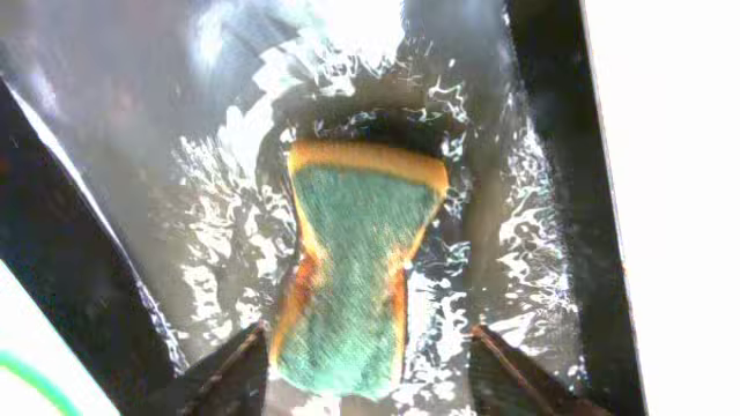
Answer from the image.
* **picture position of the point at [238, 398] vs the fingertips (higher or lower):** lower
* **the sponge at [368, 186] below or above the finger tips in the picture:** above
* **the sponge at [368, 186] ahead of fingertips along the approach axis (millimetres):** 38
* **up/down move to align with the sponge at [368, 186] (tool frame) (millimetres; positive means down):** -28
